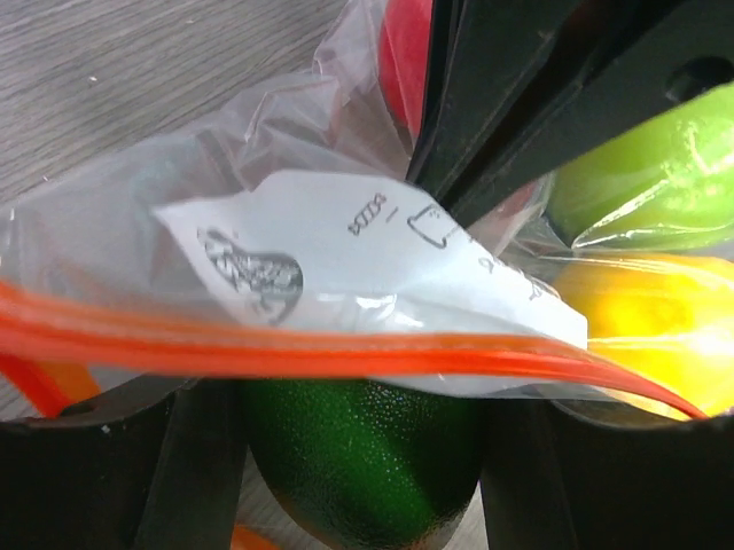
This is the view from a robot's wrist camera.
Operator: Checking: how far is the point at (595, 201) from my camera right now? (Unit: centimetres) A rough figure will do. Format: JSON
Robot: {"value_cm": 16}
Operator: Find the depth of the point at (664, 466). (Unit: centimetres) A rough figure will do. Format: JSON
Robot: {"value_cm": 5}
Operator: distance camera the point at (5, 220)
(Unit: centimetres) A rough figure will do. Format: JSON
Robot: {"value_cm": 14}
Operator: Is the point at (564, 59) in excess of 5cm from the lens? Format: JSON
Robot: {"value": true}
Operator: Of the point at (232, 70) and the point at (164, 422), is the latter farther from the camera? Format: JSON
Robot: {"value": false}
Operator: How far away from the viewer does the point at (190, 40) sit? (Unit: centimetres) A rough figure will do. Format: JSON
Robot: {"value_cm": 17}
